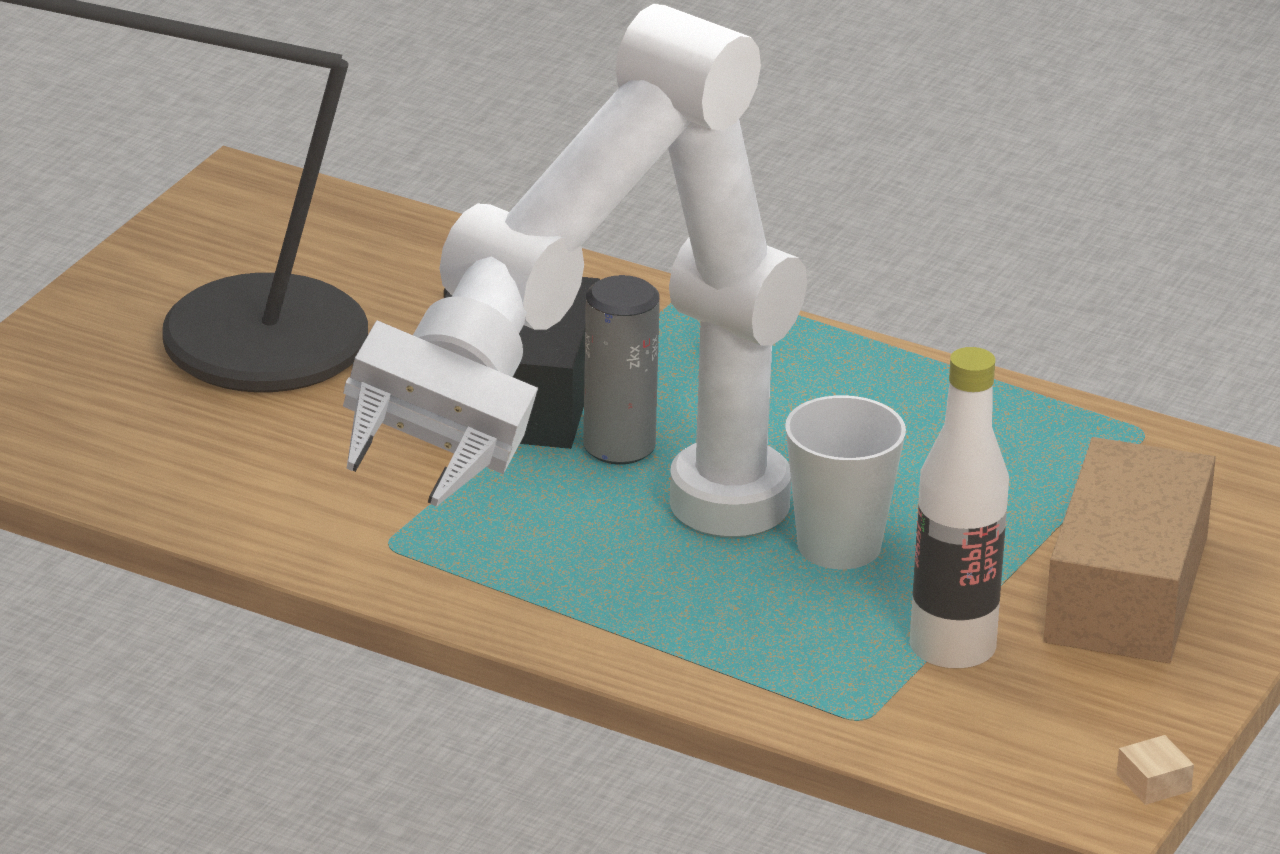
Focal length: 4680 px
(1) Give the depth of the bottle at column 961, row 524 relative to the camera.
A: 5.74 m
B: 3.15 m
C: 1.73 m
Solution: B
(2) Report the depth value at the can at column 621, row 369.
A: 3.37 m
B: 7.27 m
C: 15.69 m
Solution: A
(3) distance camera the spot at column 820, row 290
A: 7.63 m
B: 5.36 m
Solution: B
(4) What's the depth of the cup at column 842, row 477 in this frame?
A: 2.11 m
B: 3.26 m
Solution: B
